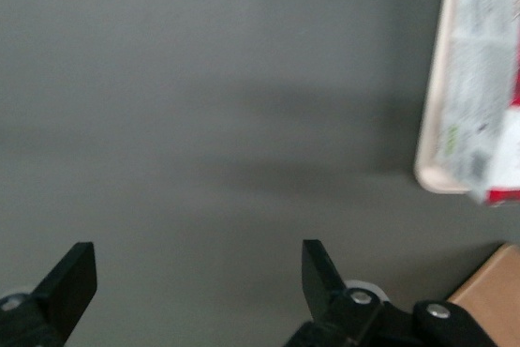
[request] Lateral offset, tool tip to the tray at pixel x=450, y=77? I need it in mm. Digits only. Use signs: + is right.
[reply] +255
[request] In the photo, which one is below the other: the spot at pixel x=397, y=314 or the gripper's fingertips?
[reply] the spot at pixel x=397, y=314
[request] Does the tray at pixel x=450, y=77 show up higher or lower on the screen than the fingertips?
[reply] higher
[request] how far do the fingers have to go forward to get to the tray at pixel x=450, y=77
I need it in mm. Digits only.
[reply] 234
